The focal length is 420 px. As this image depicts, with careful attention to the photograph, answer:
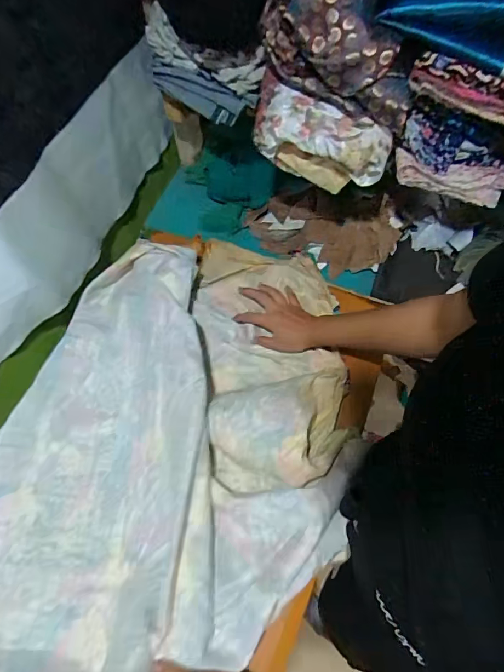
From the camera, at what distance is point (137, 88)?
2.776ft

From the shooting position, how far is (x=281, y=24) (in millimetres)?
546

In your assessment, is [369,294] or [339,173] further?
[369,294]

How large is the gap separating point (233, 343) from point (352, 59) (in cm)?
42.5

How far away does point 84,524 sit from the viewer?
565 mm

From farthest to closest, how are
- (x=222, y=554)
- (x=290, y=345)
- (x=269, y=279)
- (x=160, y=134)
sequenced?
1. (x=160, y=134)
2. (x=269, y=279)
3. (x=290, y=345)
4. (x=222, y=554)

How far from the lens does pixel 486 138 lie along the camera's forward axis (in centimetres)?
59.9

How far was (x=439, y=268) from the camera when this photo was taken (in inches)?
33.44

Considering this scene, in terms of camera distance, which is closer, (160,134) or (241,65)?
(241,65)

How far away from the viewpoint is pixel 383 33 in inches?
21.15

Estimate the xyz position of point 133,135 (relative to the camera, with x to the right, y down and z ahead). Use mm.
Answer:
(-246, -422, 910)

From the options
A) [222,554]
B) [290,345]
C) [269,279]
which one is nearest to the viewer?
[222,554]

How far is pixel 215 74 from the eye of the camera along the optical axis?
0.688 m

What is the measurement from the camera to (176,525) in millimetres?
489

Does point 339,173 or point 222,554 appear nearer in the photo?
point 222,554

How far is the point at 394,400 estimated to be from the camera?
1387 millimetres

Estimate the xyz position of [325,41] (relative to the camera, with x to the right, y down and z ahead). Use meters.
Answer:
(0.096, -0.379, 0.544)

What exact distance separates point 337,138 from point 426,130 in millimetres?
134

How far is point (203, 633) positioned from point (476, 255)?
0.805 meters

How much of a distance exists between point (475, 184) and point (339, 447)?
18.10 inches

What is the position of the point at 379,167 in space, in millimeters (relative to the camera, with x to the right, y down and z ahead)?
(195, -253, 626)

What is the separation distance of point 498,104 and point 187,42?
1.570 feet

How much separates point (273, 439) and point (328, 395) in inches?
5.11
